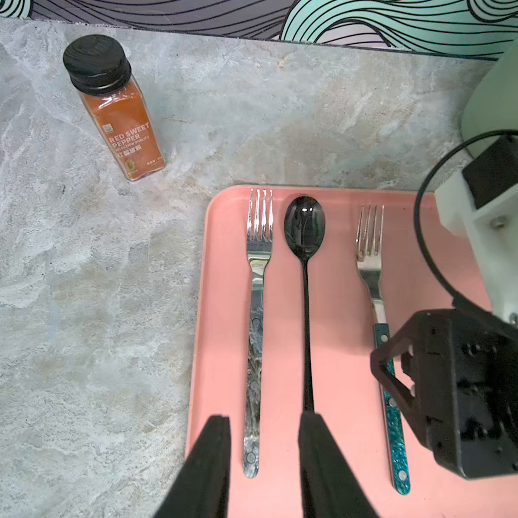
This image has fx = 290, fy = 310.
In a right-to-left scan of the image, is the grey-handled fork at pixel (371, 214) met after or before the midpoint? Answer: before
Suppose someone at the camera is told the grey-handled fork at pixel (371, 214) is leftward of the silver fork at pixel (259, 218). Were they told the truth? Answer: no
